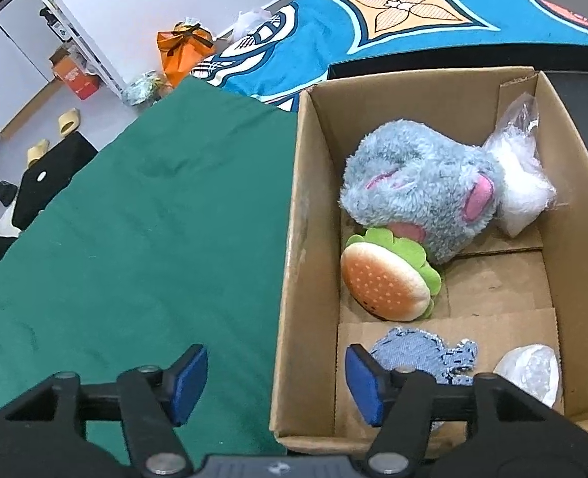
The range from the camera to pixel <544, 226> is 214 mm.
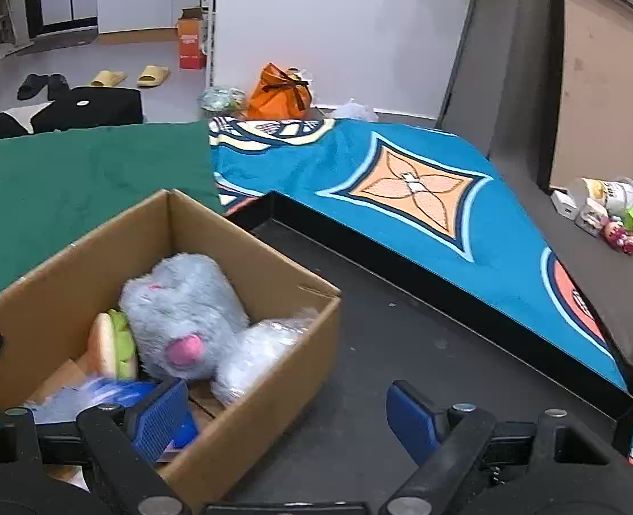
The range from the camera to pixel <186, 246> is 313 mm.
